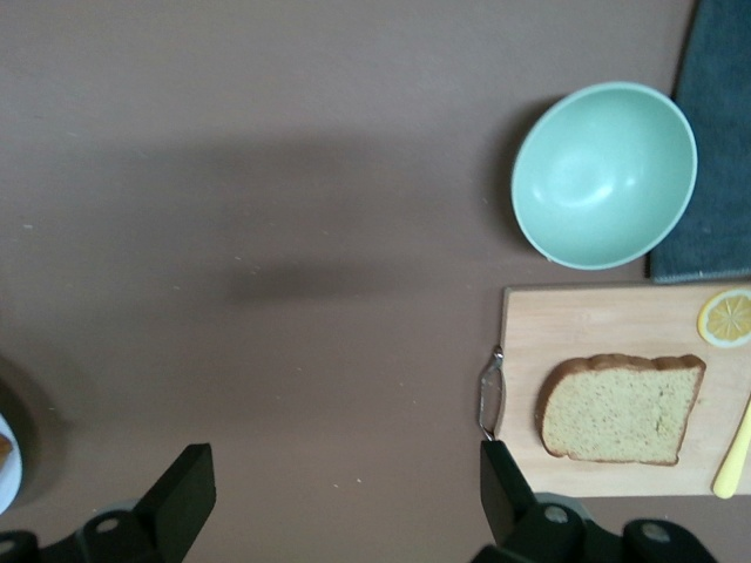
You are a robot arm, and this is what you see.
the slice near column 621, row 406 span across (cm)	14.3
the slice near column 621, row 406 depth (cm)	42.3
